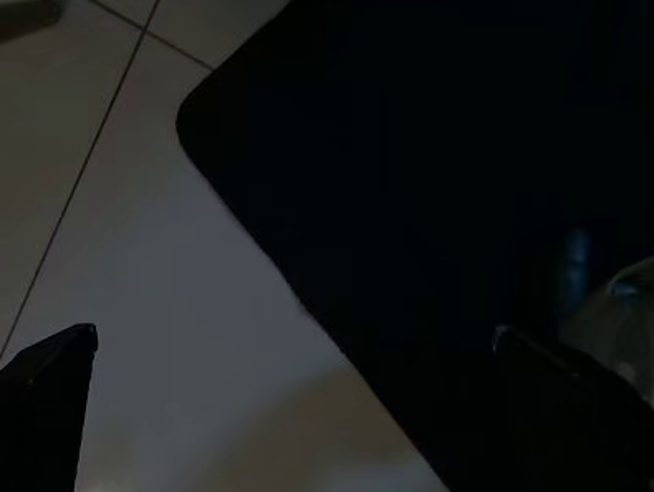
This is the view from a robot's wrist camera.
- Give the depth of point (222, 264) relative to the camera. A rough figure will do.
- 28 inches
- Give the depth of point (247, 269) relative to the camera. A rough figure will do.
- 28 inches
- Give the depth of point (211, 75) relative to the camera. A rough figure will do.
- 26 inches
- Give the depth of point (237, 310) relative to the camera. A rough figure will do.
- 28 inches
